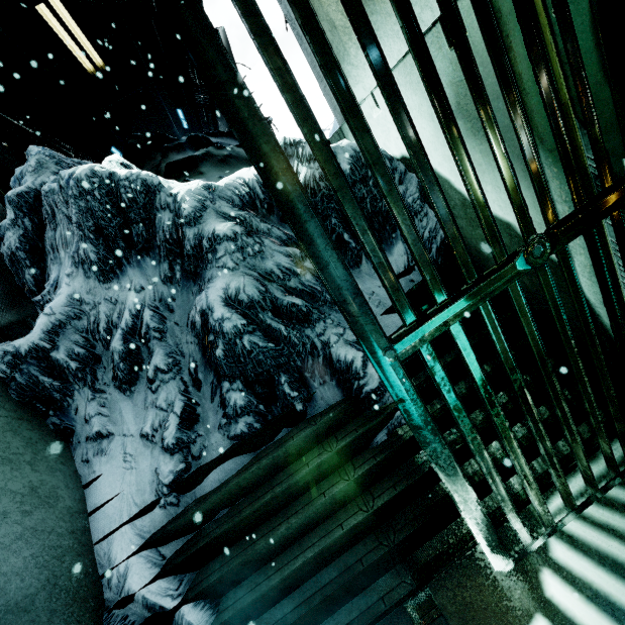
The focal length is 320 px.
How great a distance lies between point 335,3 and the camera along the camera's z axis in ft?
7.71

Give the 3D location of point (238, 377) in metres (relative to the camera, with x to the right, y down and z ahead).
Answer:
(-0.54, 0.47, 2.36)

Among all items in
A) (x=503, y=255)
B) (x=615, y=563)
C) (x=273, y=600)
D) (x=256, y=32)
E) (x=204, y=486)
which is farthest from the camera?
(x=204, y=486)

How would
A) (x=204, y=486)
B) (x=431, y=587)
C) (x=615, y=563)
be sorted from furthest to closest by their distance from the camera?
(x=204, y=486) → (x=431, y=587) → (x=615, y=563)

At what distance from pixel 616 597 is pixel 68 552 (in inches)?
121

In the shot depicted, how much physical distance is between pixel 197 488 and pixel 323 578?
41.7 inches

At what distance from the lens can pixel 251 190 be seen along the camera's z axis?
2.56 m

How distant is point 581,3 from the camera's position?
123 centimetres

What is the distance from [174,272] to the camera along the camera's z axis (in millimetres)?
2586

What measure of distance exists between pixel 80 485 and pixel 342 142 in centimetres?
338

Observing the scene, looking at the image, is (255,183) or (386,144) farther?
(386,144)

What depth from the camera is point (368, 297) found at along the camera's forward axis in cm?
268

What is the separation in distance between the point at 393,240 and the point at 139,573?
307 centimetres

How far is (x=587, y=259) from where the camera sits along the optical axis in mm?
1815

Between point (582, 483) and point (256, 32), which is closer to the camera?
point (256, 32)

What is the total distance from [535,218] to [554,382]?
1.00 m

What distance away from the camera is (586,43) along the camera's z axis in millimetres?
1282

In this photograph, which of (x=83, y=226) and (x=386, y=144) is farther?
(x=386, y=144)

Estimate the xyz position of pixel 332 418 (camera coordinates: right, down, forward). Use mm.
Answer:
(147, 780, 2380)

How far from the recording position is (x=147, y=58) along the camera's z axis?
20.4 feet

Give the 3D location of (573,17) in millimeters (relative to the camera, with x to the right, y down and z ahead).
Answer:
(1017, -1152, 1269)

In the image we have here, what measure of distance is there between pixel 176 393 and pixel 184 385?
0.27 feet

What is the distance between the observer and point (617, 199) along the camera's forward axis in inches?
55.1
